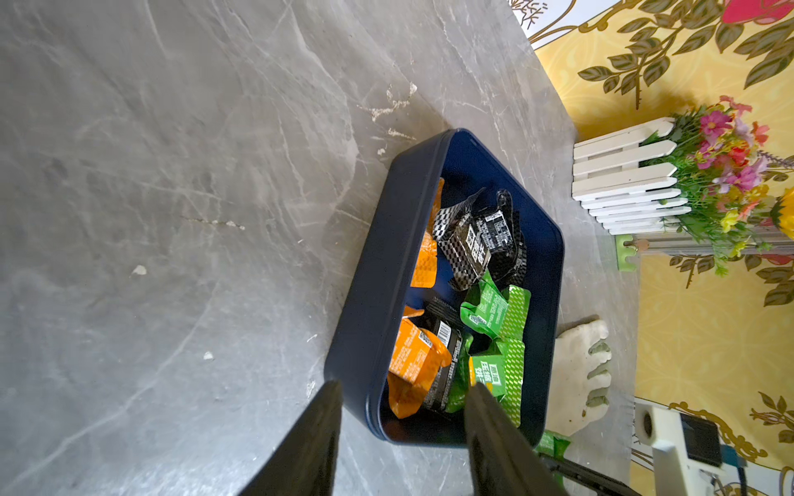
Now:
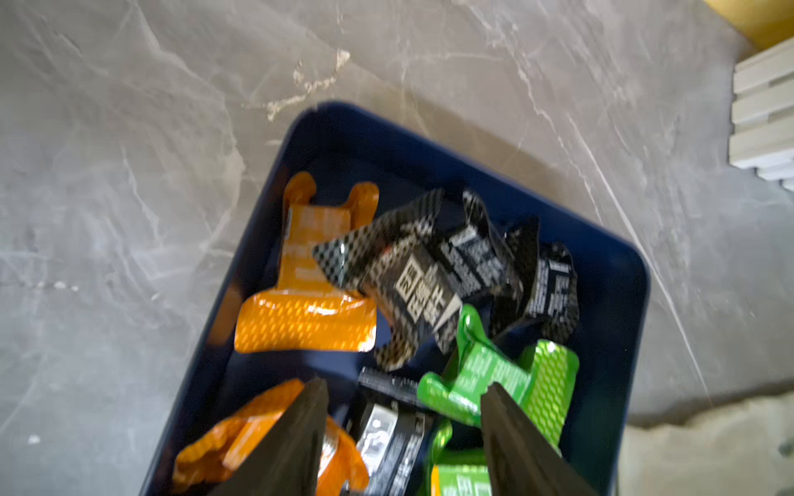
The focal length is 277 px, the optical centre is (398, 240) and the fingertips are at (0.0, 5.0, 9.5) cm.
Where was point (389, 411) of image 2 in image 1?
[447, 324]
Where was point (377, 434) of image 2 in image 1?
[443, 337]
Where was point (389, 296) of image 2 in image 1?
[464, 246]
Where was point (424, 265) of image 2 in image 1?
[475, 230]
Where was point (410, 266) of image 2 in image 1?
[470, 230]
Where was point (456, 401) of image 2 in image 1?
[476, 319]
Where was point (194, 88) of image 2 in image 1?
[327, 84]
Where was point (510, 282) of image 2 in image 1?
[512, 245]
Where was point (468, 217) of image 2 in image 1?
[499, 205]
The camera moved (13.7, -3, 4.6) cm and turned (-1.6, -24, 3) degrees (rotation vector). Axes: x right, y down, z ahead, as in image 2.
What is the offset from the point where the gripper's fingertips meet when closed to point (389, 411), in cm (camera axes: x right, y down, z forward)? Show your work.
In image 1: (447, 324)
Lens distortion: small
With the camera's turn undone = (447, 324) rotated by (1.6, 24, -3) degrees = (589, 324)
Disparity in x = 589 - 389 = 200 px
Pixels from centre = 589 - 398 = 191 px
Depth = (focal length * move right - pixels from centre * move ahead) / disparity = (277 * 13.7 - 191 * 4.6) / 200 = (3794.9 - 878.6) / 200 = 2916.3 / 200 = 14.6 cm
Right of the camera: about -0.5 cm
Down from the camera: about 8.4 cm
Offset = (right, down, depth) - fingertips = (-0.5, 8.4, 14.6) - (0.0, 5.0, 9.5) = (-0.5, 3.4, 5.1) cm
If I closed now, would that point be between the fingertips? no
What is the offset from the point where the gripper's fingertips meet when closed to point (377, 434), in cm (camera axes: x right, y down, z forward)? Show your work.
In image 1: (443, 337)
Lens distortion: small
With the camera's turn undone = (443, 337) rotated by (1.6, 24, -3) degrees = (584, 339)
Disparity in x = 584 - 377 = 207 px
Pixels from centre = 584 - 398 = 186 px
Depth = (focal length * move right - pixels from centre * move ahead) / disparity = (277 * 13.7 - 186 * 4.6) / 207 = (3794.9 - 855.6) / 207 = 2939.3 / 207 = 14.2 cm
Right of the camera: about -1.1 cm
Down from the camera: about 9.3 cm
Offset = (right, down, depth) - fingertips = (-1.1, 9.3, 14.2) - (0.0, 5.0, 9.5) = (-1.1, 4.3, 4.7) cm
If I closed now, would that point be between the fingertips? no
